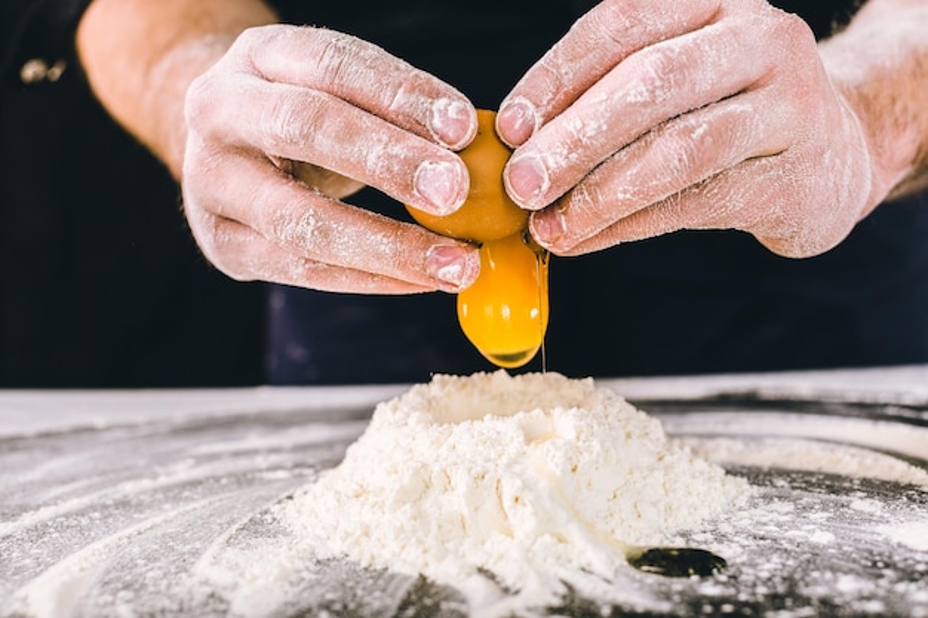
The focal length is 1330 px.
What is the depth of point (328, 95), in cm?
39.1
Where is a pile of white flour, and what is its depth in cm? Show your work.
Location: (509, 483)
Edges: (282, 506), (740, 479)
Apparent size = √((740 - 282)² + (506 - 479)²) = 459 px
Real size ≈ 13.5 cm
Distance from the camera = focal length · real size / apparent size = 1330 · 13.5 / 459 = 39.1 cm
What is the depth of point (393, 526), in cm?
37.6
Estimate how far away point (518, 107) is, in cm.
38.1
